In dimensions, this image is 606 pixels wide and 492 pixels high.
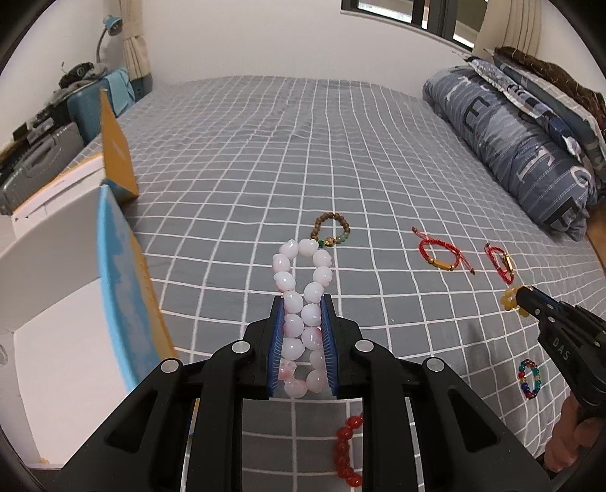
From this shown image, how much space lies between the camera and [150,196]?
0.35 meters

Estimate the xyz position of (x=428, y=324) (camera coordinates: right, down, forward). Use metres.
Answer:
(0.146, 0.087, 0.228)

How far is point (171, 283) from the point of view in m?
0.24

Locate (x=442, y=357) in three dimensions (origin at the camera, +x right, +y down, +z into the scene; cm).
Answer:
(15.7, 12.1, 20.2)

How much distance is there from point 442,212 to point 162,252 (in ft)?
1.53

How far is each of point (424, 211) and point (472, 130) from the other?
0.58 m

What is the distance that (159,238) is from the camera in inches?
11.09

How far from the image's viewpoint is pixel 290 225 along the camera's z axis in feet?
1.05

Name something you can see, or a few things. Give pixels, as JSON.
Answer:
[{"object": "multicolour bead ring", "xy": [529, 379]}, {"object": "red bead bracelet", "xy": [347, 450]}, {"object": "pink-white bead bracelet", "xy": [303, 303]}]

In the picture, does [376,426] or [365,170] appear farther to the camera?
[365,170]

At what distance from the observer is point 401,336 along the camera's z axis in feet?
0.72

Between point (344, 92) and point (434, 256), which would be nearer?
point (434, 256)

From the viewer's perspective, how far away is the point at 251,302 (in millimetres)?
237

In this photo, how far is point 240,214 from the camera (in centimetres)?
32.9

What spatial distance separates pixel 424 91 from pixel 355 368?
1278mm

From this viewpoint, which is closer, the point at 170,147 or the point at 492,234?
the point at 492,234

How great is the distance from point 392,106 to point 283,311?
97.4 centimetres

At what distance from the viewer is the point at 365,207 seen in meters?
0.36
